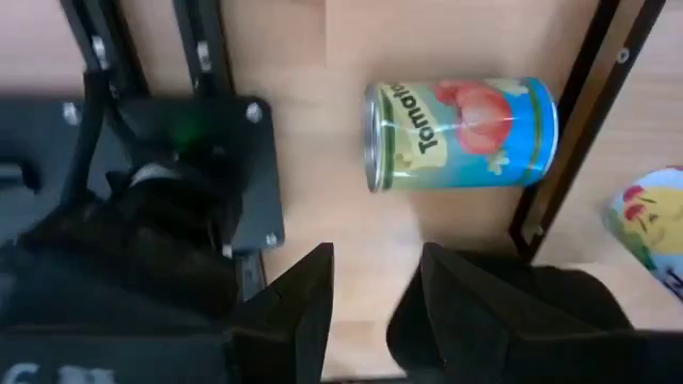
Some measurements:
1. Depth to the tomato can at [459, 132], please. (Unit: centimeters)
18.2 centimeters
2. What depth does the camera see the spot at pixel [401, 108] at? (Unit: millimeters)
184 millimeters
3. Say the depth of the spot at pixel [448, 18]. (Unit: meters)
0.204 meters
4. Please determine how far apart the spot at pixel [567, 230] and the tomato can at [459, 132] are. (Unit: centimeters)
14.2 centimeters
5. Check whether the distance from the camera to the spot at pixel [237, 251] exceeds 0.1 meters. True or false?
true
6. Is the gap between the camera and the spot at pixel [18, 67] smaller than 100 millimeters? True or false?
false
